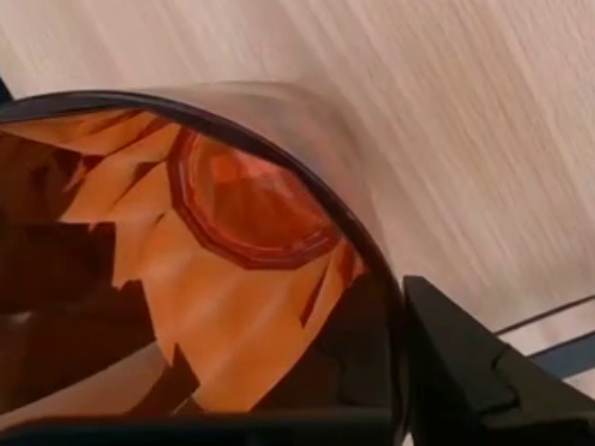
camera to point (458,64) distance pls Roughly 16.8 cm
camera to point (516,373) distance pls Roughly 6.5 cm
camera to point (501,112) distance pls Roughly 16.9 cm
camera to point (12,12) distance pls Roughly 20.1 cm
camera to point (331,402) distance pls Roughly 6.0 cm
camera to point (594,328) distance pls Roughly 16.3 cm
